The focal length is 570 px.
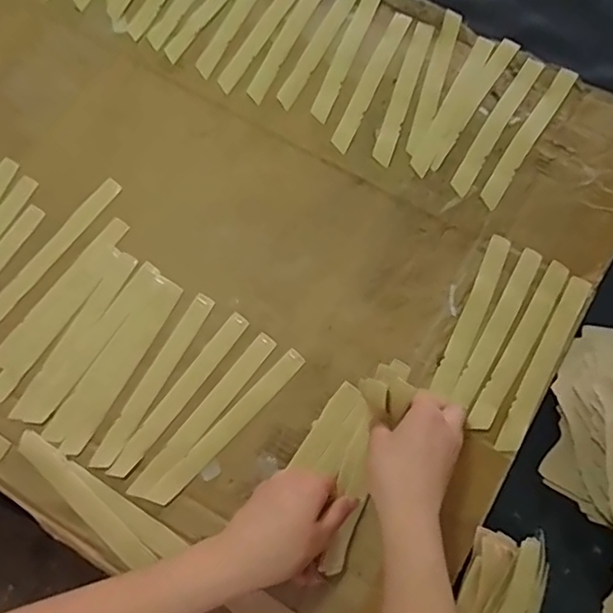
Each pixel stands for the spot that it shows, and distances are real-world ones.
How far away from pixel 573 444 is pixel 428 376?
0.432ft

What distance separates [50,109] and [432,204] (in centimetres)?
40.3

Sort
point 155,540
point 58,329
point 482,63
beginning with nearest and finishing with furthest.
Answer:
point 155,540
point 58,329
point 482,63

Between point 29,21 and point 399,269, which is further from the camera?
point 29,21

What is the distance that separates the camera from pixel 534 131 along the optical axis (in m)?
0.570

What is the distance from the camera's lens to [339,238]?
1.819 feet

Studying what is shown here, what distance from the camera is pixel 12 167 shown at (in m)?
0.579

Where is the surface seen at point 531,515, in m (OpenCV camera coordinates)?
(0.190, 0.177, 0.478)

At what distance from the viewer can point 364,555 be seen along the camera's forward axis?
474 millimetres

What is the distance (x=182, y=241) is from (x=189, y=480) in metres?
0.225

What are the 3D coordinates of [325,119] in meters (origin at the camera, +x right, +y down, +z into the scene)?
(0.019, -0.190, 0.585)

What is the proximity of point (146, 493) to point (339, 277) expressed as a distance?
25.6 centimetres

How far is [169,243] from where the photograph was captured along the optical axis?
1.843 feet

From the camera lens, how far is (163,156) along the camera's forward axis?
58.1 centimetres

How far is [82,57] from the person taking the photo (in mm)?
618

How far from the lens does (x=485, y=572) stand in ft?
1.480

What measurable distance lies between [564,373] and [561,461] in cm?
7.8

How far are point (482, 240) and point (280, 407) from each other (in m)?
0.248

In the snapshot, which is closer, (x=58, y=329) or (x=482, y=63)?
(x=58, y=329)

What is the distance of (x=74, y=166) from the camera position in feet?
1.895

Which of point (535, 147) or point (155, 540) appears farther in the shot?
point (535, 147)

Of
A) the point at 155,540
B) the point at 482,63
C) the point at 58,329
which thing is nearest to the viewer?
the point at 155,540

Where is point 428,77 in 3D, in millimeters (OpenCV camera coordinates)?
(127, -237, 593)
